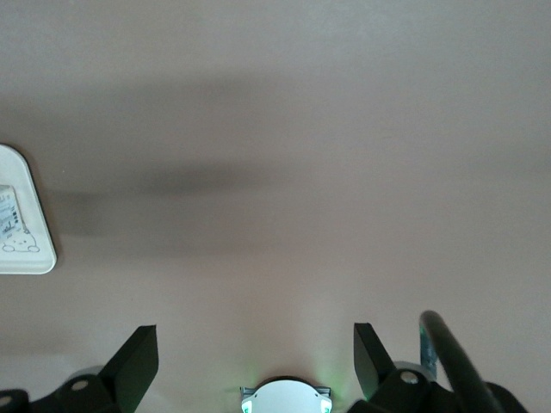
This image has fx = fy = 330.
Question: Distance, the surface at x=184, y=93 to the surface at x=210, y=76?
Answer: approx. 4.1 centimetres

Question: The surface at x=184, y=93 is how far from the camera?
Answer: approx. 43.2 centimetres

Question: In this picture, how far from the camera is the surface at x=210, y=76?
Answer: approx. 42.3 centimetres

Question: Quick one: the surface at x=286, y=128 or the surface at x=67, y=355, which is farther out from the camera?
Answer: the surface at x=67, y=355

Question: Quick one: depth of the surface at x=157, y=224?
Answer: approx. 51.6 centimetres

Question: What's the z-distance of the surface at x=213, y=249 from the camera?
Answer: approx. 53.5 centimetres

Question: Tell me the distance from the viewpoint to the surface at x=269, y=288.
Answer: approx. 56.7 centimetres

